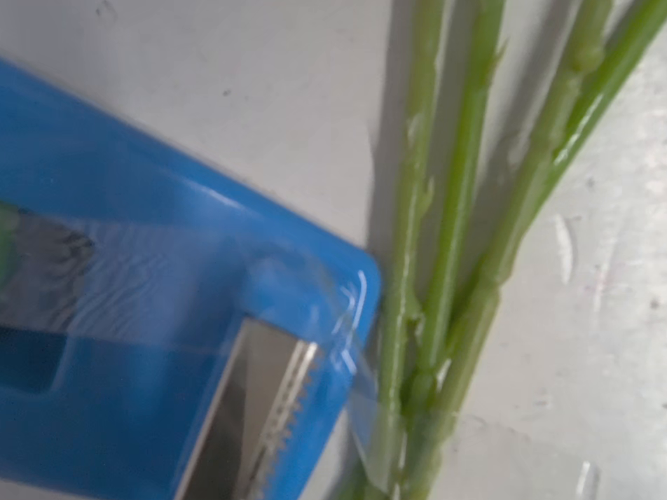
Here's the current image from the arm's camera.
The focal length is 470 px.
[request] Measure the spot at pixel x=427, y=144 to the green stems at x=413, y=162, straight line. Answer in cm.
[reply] 0.4
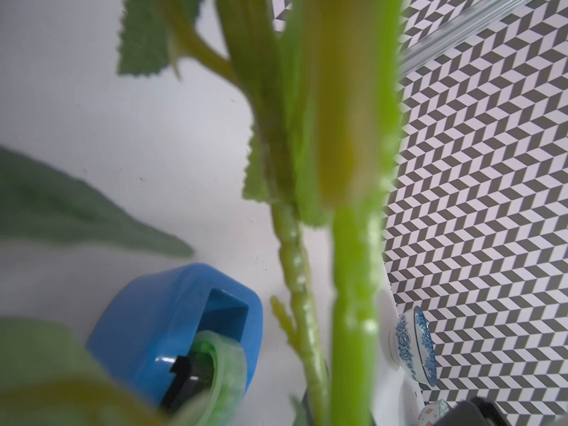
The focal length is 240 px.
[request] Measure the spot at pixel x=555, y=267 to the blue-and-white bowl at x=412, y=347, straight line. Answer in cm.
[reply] 31.9
